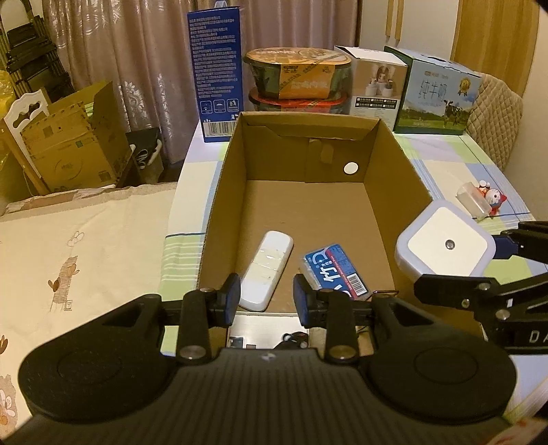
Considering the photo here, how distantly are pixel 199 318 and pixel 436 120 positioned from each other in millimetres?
707

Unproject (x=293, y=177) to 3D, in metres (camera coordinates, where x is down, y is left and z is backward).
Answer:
(-0.065, -0.042, -0.422)

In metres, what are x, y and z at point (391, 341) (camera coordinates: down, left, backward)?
(0.036, -0.035, -0.060)

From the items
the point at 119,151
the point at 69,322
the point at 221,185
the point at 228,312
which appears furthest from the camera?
the point at 119,151

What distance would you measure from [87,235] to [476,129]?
1.385 meters

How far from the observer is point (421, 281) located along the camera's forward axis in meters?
0.129

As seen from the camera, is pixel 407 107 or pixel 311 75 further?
pixel 407 107

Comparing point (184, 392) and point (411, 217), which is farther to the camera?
point (411, 217)

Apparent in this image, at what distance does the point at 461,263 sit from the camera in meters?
0.128

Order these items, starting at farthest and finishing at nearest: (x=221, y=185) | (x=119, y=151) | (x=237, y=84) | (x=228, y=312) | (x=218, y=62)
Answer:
1. (x=119, y=151)
2. (x=237, y=84)
3. (x=218, y=62)
4. (x=221, y=185)
5. (x=228, y=312)

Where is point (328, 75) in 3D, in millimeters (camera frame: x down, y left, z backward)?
(-261, -111, -413)

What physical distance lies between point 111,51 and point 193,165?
1321mm

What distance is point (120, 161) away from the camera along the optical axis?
99.2cm

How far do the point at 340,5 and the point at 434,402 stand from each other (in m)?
1.619

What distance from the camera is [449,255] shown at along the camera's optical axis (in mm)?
133

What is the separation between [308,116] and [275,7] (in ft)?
3.877

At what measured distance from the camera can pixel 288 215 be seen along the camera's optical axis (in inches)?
14.95

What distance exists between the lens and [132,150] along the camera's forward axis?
1.140 metres

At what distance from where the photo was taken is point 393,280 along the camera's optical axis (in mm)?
300

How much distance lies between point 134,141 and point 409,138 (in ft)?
4.714

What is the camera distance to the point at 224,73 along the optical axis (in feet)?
1.330

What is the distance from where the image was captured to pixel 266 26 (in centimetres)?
111.7
